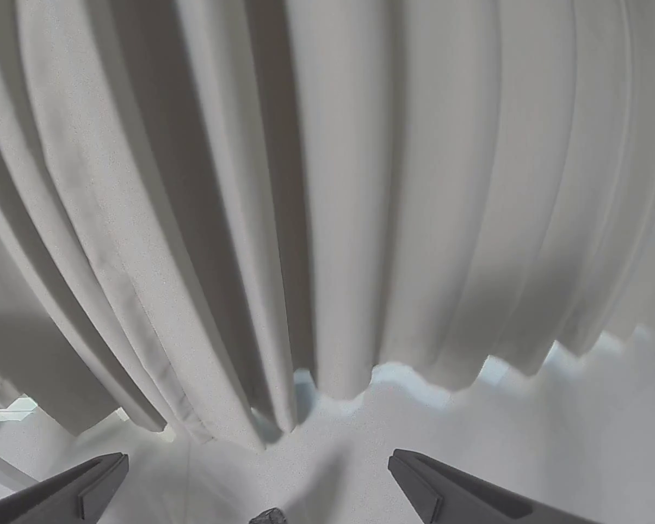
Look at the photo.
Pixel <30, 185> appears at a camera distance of 6.3 inches.
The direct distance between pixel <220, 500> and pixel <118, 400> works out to 10.0 inches.
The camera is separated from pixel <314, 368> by 18.2 inches.
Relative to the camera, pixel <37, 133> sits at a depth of 6.0 inches.
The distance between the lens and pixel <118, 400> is 13.6 inches.
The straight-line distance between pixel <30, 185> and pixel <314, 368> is 18.3 inches.
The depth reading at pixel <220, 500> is 13.6 inches.
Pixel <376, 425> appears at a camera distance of 19.4 inches.
